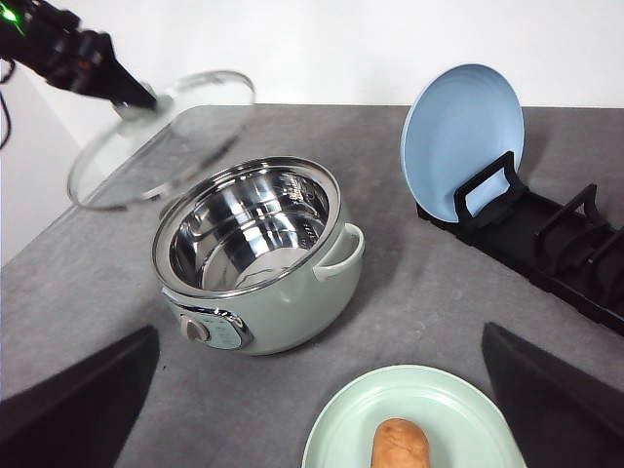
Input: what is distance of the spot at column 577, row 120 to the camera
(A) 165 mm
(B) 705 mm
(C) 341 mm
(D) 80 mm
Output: (B)
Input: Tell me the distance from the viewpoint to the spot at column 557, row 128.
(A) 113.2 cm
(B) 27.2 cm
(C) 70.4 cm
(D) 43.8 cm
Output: (C)
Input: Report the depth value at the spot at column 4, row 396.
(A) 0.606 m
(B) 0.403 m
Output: (A)
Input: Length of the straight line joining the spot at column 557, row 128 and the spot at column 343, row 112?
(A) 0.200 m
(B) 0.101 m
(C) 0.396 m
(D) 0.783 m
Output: (C)
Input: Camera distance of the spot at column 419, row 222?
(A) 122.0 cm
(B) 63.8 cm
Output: (B)
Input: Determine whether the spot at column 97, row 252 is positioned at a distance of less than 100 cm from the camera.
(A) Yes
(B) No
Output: (A)
